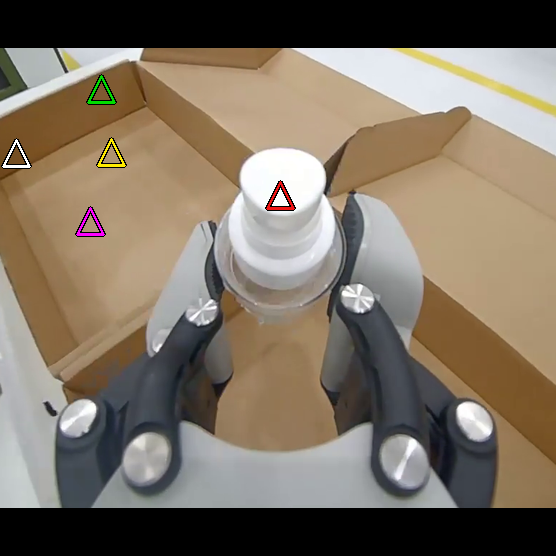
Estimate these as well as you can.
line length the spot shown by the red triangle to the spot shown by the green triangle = 0.445 m
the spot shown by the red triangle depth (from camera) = 0.080 m
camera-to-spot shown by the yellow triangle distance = 0.408 m
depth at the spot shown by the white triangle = 0.391 m
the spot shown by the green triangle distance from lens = 0.401 m
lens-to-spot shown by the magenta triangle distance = 0.358 m
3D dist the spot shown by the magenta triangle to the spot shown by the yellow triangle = 0.107 m
